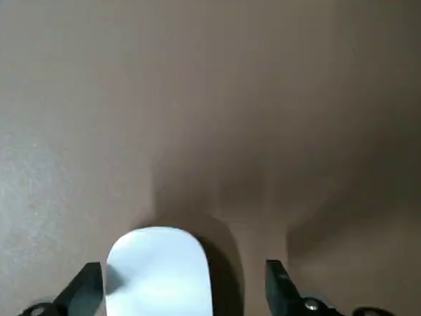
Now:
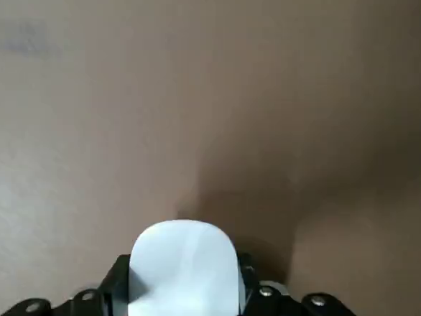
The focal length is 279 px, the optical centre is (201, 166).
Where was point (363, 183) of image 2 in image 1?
[368, 162]
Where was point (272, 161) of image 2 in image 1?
[261, 138]
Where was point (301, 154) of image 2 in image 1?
[295, 129]
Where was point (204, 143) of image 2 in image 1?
[181, 118]
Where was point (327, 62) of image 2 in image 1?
[327, 16]
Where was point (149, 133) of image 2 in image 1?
[116, 107]
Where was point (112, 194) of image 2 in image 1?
[78, 179]
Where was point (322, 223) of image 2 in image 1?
[320, 209]
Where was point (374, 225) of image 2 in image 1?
[380, 211]
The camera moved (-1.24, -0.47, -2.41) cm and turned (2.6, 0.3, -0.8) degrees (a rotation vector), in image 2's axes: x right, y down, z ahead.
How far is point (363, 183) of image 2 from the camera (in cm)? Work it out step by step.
In image 1: (368, 162)
Lens distortion: small
Without the rotation = (368, 162) rotated by (-2.6, -0.3, 0.8) degrees = (366, 177)
Disparity in y = 177 - 183 = -6 px, too small to triangulate
Depth by eye ~ 17.0 cm
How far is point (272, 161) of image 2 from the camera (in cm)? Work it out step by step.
In image 1: (261, 138)
Lens distortion: small
Without the rotation = (261, 138) rotated by (-2.6, -0.3, 0.8) degrees = (260, 152)
Disparity in x = 260 - 272 = -12 px
Pixels from centre = 260 - 201 = 59 px
Depth = (focal length * move right - pixels from centre * move ahead) / disparity = (279 * (-1.24) - 59 * (-2.41)) / (-12) = (-345.96 - (-142.19)) / (-12) = -203.77 / (-12) = 17.0 cm
